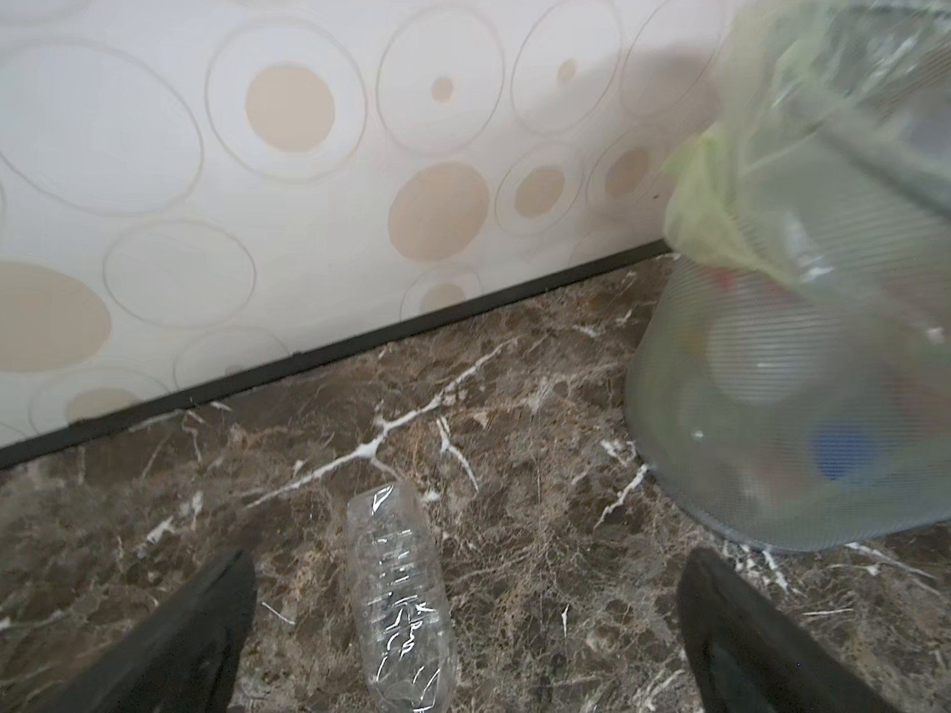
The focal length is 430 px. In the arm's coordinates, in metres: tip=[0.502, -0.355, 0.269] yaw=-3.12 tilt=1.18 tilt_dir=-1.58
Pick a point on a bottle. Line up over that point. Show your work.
Bottle: pixel (399, 597)
Spot straight below the gripper: (439, 677)
Offset right in the image ≈ -0.026 m
Offset up in the image ≈ 0.036 m
Image right, in the arm's axes = (cos(yaw), sin(yaw)) = (cos(-3.12), sin(-3.12)) = (-1.000, -0.022)
Image up, in the arm's axes = (-sin(yaw), cos(yaw)) = (0.022, -1.000)
Move = offset right · image right + offset up · image up = -0.026 · (-1.000, -0.022) + 0.036 · (0.022, -1.000) = (0.027, -0.035) m
New position = tip + move = (0.502, -0.355) + (0.027, -0.035) = (0.529, -0.390) m
Length of the move = √(0.027² + (-0.035)²) = 0.044 m
Lined up to begin with (within 0.02 m)? 0.044 ≥ 0.02, so no
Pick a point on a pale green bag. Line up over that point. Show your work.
Pale green bag: pixel (714, 212)
Spot straight below the gripper: (439, 677)
Offset right in the image ≈ 0.140 m
Offset up in the image ≈ 0.172 m
Image right, in the arm's axes = (cos(yaw), sin(yaw)) = (cos(-3.12), sin(-3.12)) = (-1.000, -0.022)
Image up, in the arm's axes = (-sin(yaw), cos(yaw)) = (0.022, -1.000)
Move = offset right · image right + offset up · image up = 0.140 · (-1.000, -0.022) + 0.172 · (0.022, -1.000) = (-0.136, -0.175) m
New position = tip + move = (0.502, -0.355) + (-0.136, -0.175) = (0.366, -0.530) m
Length of the move = √((-0.136)² + (-0.175)²) = 0.222 m
Lined up to begin with (within 0.02 m)? 0.222 ≥ 0.02, so no
